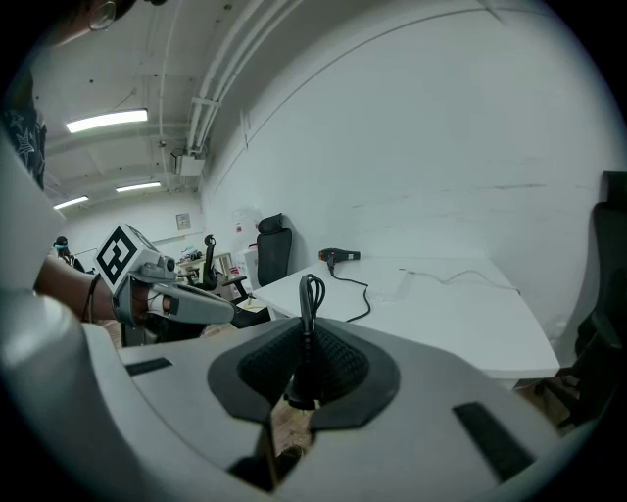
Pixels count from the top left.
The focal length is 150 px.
Operator: Estimate how far from the lens pixel column 337, row 166 is. (in metres)
Robot: 0.87 metres
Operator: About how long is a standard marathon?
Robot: About 42 kilometres
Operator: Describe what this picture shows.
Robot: A wide fisheye view from a gripper holding a bundled black cable, with a white table, a hair dryer, office chairs and a person's arm with another device in a white-walled room.
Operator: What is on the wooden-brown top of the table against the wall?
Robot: The tabletop is actually white, not brown, and a hair dryer with a cord is on it.
Operator: how much further back is pixel column 251, row 143 compared to the black-and-orange hair dryer at column 339, row 256
(in metres)
Robot: 0.67 metres
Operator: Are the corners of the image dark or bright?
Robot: Dark, from the fisheye lens
Operator: For this image, determine the depth of pixel column 186, row 227. (in metres)
Robot: 3.92 metres
